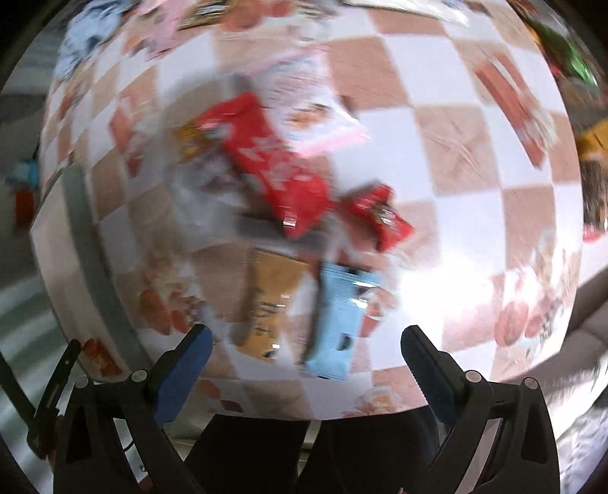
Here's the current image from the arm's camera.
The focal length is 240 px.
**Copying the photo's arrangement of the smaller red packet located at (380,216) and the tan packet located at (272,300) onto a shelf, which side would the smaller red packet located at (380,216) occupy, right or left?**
right

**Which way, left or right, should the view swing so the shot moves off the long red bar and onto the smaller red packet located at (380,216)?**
right

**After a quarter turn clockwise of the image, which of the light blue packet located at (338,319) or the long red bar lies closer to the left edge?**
the light blue packet

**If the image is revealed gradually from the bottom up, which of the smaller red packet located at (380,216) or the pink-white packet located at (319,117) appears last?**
the pink-white packet

